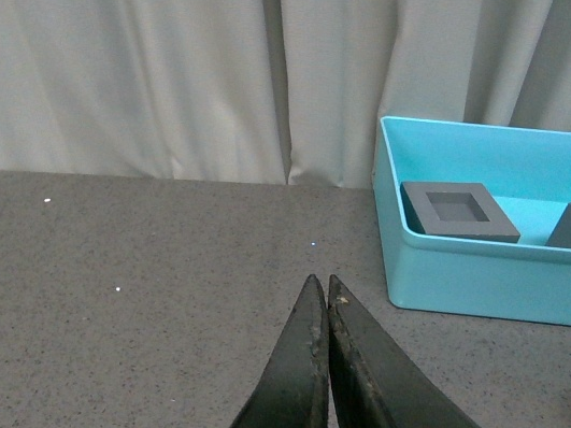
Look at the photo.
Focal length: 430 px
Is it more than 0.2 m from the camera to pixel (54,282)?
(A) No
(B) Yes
(B)
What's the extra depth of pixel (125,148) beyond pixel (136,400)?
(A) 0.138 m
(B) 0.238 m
(B)
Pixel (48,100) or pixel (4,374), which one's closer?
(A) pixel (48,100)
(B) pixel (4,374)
(B)
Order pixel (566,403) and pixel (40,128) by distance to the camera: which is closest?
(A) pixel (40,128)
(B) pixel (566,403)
(B)
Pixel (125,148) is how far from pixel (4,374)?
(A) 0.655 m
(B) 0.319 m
(B)
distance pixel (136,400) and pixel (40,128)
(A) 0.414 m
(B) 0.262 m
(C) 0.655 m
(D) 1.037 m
(A)
